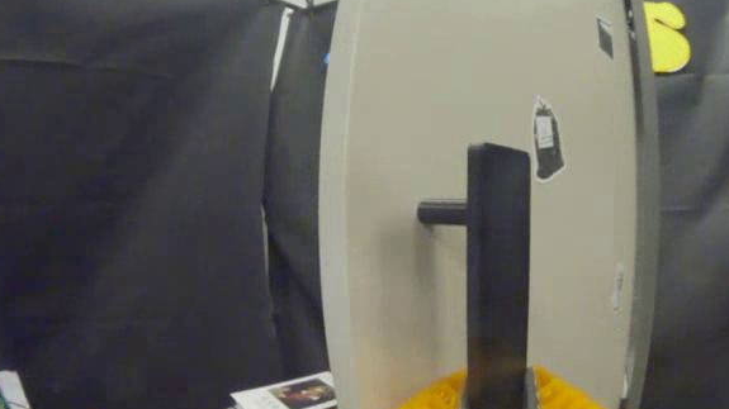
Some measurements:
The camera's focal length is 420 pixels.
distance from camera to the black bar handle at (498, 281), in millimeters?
114 mm

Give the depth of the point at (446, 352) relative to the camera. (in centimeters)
14.5 cm

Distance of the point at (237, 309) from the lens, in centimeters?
119.1 cm

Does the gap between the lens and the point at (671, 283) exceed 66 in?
no

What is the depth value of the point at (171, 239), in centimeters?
110.2 cm

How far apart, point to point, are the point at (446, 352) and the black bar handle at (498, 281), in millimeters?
50 mm

